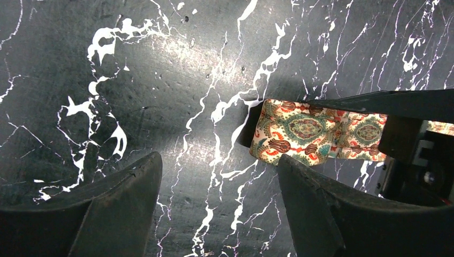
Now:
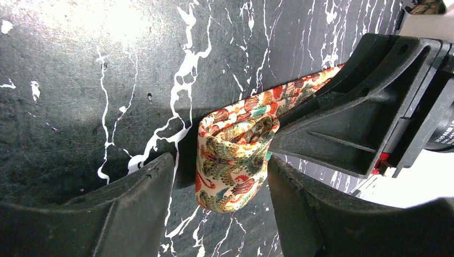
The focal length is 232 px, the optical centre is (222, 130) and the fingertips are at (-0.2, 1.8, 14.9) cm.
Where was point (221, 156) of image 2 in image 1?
[267, 112]
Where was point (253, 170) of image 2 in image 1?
[289, 134]
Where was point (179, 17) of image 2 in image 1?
[275, 29]
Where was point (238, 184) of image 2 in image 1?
[274, 139]
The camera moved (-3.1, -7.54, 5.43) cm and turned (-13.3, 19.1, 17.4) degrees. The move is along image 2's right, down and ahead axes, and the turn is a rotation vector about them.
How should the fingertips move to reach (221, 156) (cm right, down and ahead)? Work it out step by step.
Same point in image 1: (267, 112)
Lens distortion: small
Without the rotation = (267, 112) rotated by (13.3, -19.1, -17.4) degrees = (174, 55)
Shift in y = 55 - 156 = -101 px
Pixels from centre = 55 - 130 = -75 px
Depth = (focal length * move down - pixels from centre * move ahead) / shift = (232 * (-7.54) - (-75) * 5.43) / (-101) = (-1749.28 - (-407.25)) / (-101) = -1342.03 / (-101) = 13.3 cm
Right of the camera = (x - centre x) * depth / focal length = (221 - 222) * 13.3 / 232 = -0.1 cm
Down from the camera = (y - centre y) * depth / focal length = (156 - 130) * 13.3 / 232 = 1.5 cm
From the fingertips = (right, down, depth) - fingertips = (-0.1, 1.5, 13.3) - (-0.2, 1.8, 14.9) = (0.1, -0.3, -1.6) cm
If I closed now, would that point be between the fingertips? maybe
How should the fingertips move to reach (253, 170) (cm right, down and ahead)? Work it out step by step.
Same point in image 1: (289, 134)
Lens distortion: small
Without the rotation = (289, 134) rotated by (13.3, -19.1, -17.4) degrees = (201, 72)
Shift in y = 72 - 170 = -98 px
Pixels from centre = 72 - 130 = -58 px
Depth = (focal length * move down - pixels from centre * move ahead) / shift = (232 * (-7.54) - (-58) * 5.43) / (-98) = (-1749.28 - (-314.94)) / (-98) = -1434.34 / (-98) = 14.6 cm
Right of the camera = (x - centre x) * depth / focal length = (253 - 222) * 14.6 / 232 = 2.0 cm
Down from the camera = (y - centre y) * depth / focal length = (170 - 130) * 14.6 / 232 = 2.5 cm
From the fingertips = (right, down, depth) - fingertips = (2.0, 2.5, 14.6) - (-0.2, 1.8, 14.9) = (2.2, 0.7, -0.3) cm
If I closed now, would that point be between the fingertips? maybe
